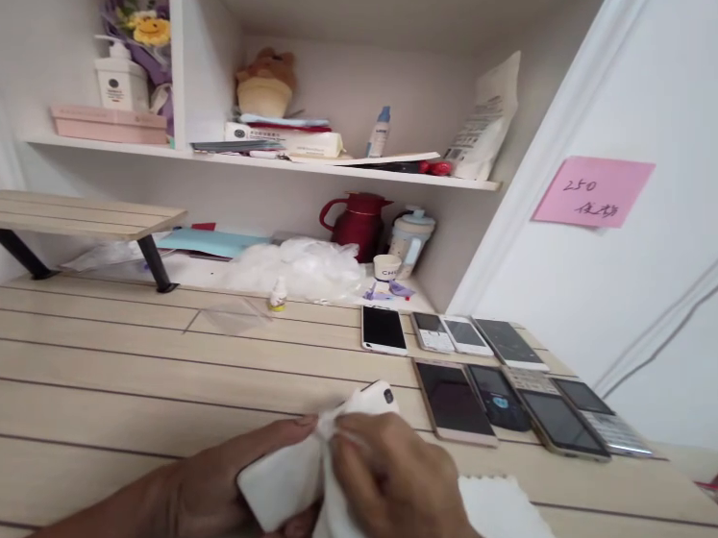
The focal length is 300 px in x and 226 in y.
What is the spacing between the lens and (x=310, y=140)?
0.63m

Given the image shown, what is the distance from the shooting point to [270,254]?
701mm

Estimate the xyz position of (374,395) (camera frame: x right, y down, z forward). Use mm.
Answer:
(11, 150, 306)

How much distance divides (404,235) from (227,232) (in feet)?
1.82

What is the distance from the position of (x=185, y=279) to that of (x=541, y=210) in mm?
700

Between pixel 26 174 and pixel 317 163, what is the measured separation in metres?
0.54

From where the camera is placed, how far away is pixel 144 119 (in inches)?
19.13

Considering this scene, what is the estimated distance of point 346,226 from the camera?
82.8cm

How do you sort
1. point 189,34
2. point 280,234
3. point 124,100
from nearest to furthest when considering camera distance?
point 189,34, point 124,100, point 280,234

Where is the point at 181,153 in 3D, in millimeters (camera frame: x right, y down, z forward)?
(-302, -260, 449)

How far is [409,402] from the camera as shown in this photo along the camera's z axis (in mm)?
437

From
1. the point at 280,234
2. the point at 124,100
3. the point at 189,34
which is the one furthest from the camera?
the point at 280,234

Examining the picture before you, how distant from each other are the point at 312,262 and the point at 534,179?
1.489ft

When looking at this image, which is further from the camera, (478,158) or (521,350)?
(521,350)

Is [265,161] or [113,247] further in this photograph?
[113,247]

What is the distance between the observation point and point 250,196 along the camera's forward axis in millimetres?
847

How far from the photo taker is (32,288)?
19.27 inches

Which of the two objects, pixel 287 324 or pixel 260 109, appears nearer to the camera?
pixel 287 324

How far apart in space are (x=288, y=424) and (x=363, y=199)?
0.68 metres

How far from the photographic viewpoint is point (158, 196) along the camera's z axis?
0.83 metres

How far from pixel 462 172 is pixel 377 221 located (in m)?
0.31

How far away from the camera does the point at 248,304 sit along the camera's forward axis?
0.56 meters

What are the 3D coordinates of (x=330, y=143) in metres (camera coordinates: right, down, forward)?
(-0.061, -0.371, 0.639)
